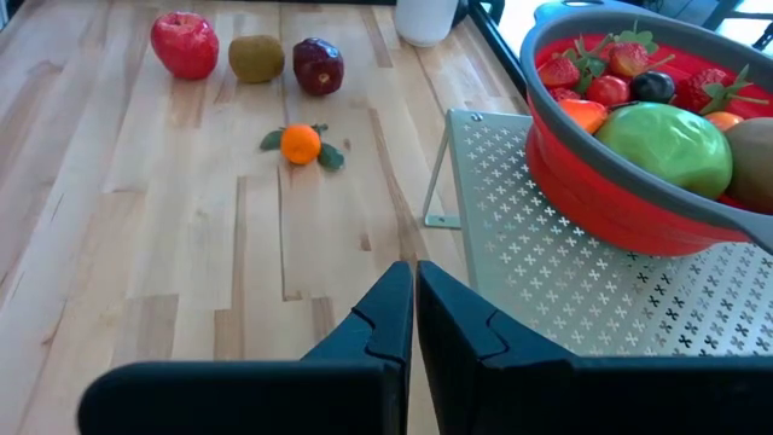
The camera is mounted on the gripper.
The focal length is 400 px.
Do you know how wide the dark red fruit at [318, 61] is?
0.062 meters or so.

How do the large green apple and the dark red fruit at [318, 61] compare, which is closer to the camera?
The closer one is the large green apple.

How far is the pale perforated metal stand at [612, 301] from me, looking through this camera?
I'd estimate 0.225 meters.

